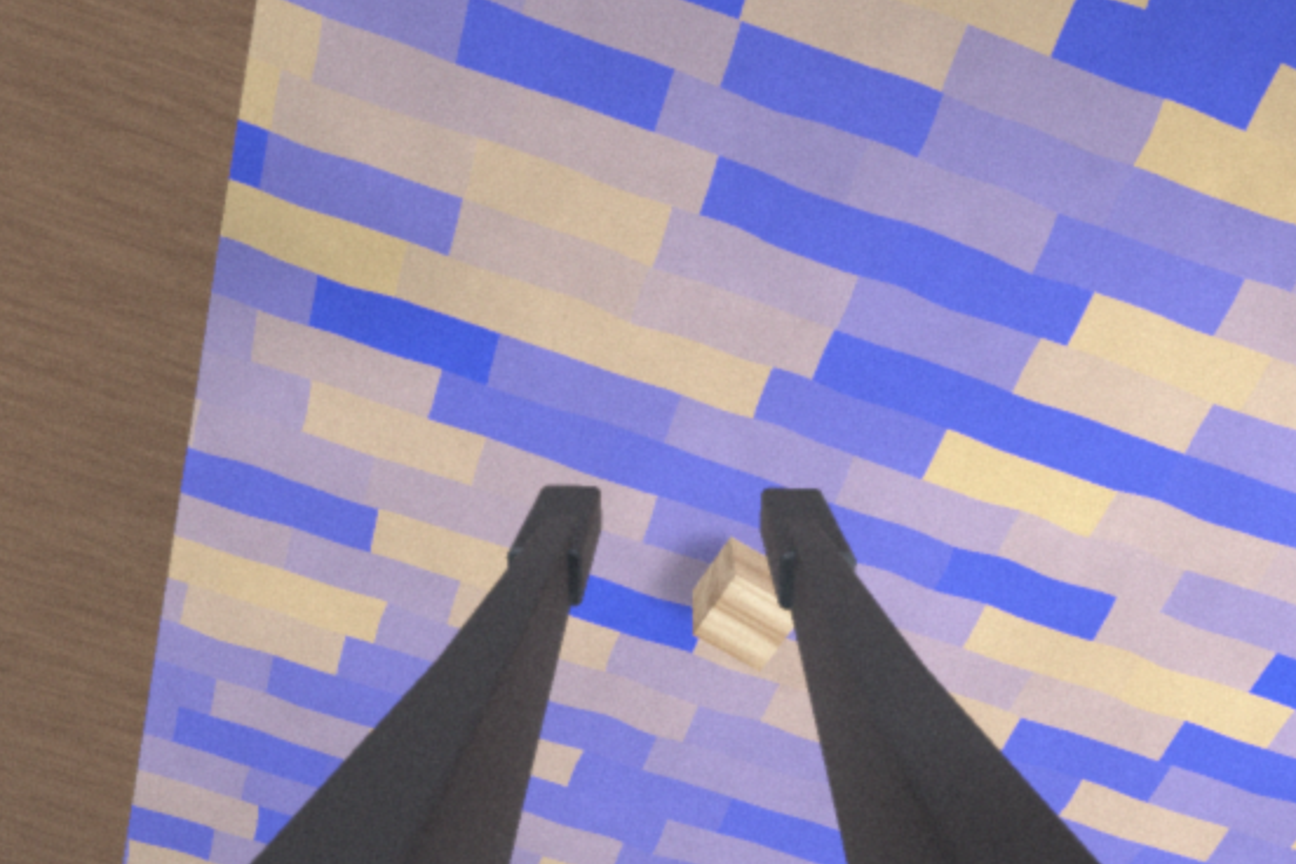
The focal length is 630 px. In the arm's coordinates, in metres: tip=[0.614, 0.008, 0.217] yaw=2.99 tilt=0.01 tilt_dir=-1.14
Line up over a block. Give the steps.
Block: pixel (740, 606)
Where the gripper would land: (684, 353)
Error right in the picture ≈ 0.023 m
Error up in the picture ≈ -0.096 m
Picture right, in the arm's axes = (cos(yaw), sin(yaw)) = (cos(2.99), sin(2.99)) = (-0.989, 0.151)
Picture up, in the arm's axes = (-sin(yaw), cos(yaw)) = (-0.151, -0.989)
Move = error right × picture right + error up × picture up = 0.023 × (-0.989, 0.151) + (-0.096) × (-0.151, -0.989) = (-0.008, 0.098) m
Goal = tip + move = (0.614, 0.008) + (-0.008, 0.098) = (0.606, 0.106) m
Distance to move = √((-0.008)² + 0.098²) = 0.098 m
Lined up before moving (within 0.02 m)? 0.098 ≥ 0.02, so no
